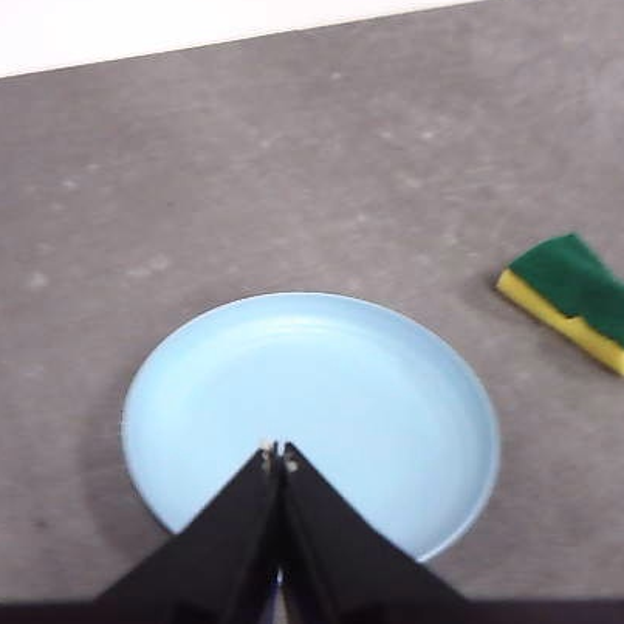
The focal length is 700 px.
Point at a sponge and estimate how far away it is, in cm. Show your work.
Pixel: (595, 302)
Opposite edges: (570, 342), (612, 272)
Span in the image = sqrt((612 - 570)^2 + (342 - 272)^2) = 82 px
True span ≈ 5.1 cm
Depth = focal length * true span / span in the image = 700 * 5.1 / 82 = 43.5 cm
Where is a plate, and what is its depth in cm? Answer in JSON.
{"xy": [312, 418], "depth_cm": 41.0}
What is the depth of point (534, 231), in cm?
56.5
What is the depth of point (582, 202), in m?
0.599
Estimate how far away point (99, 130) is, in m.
0.658
